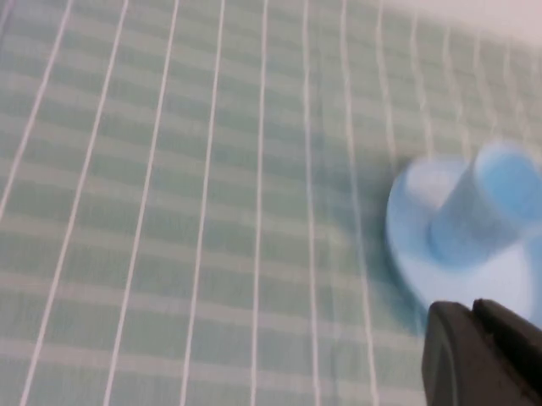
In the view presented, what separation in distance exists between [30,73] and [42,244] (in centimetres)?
16.0

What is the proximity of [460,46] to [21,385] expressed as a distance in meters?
0.60

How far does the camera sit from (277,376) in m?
0.37

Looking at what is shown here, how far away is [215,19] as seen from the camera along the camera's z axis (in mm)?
540

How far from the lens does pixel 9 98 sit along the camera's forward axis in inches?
16.56

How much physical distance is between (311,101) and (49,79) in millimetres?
244

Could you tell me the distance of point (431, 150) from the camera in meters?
0.54

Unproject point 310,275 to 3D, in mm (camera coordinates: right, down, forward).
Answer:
(31, 55, 422)

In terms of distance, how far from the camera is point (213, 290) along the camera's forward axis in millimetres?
392

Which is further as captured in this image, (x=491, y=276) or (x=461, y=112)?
(x=461, y=112)

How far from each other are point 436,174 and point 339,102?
123 mm

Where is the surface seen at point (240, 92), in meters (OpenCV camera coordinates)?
(-0.031, -0.113, 0.502)

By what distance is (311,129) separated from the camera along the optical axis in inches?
19.91

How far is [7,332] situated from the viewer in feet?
1.09

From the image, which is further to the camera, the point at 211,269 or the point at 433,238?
the point at 433,238

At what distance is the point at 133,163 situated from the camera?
1.401 feet

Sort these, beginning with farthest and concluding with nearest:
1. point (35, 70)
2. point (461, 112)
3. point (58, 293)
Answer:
point (461, 112) > point (35, 70) > point (58, 293)

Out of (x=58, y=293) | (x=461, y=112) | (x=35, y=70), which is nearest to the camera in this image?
(x=58, y=293)

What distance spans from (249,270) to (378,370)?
125 mm

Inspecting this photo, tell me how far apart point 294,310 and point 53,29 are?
1.079ft

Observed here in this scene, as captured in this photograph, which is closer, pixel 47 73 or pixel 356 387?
pixel 356 387

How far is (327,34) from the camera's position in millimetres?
586

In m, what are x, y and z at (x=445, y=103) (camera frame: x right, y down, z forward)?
(0.195, -0.118, 0.585)
